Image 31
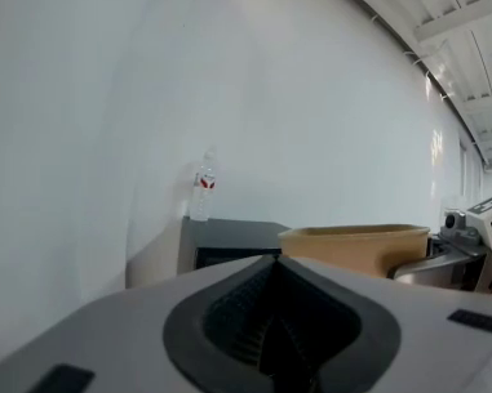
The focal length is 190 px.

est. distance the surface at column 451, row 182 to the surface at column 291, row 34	289.3 cm
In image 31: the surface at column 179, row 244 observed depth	68.6 cm
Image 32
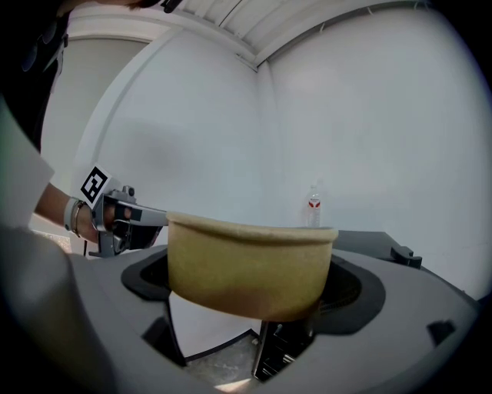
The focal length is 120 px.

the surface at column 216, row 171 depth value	62.4 cm
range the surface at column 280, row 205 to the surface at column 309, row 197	22.9 cm
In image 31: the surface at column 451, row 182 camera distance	183.5 cm
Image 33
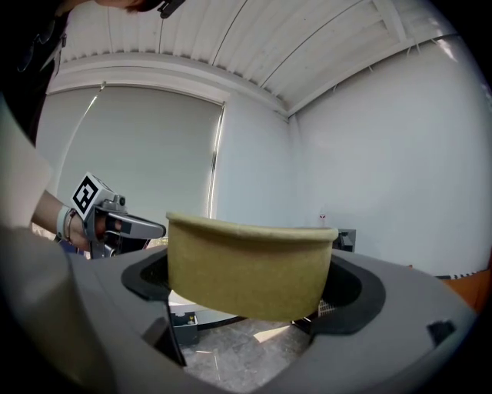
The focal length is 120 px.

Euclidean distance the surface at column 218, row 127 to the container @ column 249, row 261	150.1 cm
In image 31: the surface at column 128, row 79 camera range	53.9 cm
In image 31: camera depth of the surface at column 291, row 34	77.4 cm
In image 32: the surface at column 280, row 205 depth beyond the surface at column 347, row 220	29.6 cm
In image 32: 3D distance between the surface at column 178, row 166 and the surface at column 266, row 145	62.7 cm
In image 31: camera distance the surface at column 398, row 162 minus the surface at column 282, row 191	35.4 cm
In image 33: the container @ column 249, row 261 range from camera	5.8 cm
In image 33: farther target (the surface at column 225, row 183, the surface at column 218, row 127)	the surface at column 218, row 127
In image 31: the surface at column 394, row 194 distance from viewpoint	119.8 cm
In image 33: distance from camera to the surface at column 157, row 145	92.1 cm
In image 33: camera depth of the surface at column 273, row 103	139.9 cm
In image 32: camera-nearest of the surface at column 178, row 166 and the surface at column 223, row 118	the surface at column 178, row 166
